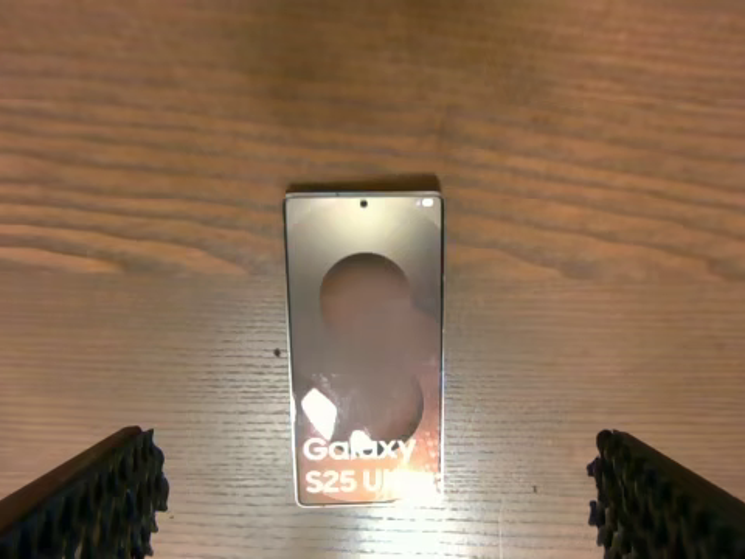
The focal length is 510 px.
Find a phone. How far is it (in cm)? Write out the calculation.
Location: (362, 232)
Edges: (363, 184), (373, 502)
Apparent span = sqrt((373 - 363)**2 + (502 - 184)**2) = 318 px
Physical span ~ 16.3 cm
Depth = focal length * physical span / apparent span = 510 * 16.3 / 318 = 26.1 cm
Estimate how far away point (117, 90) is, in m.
0.225
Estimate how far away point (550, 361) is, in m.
0.265
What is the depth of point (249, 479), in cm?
26.5
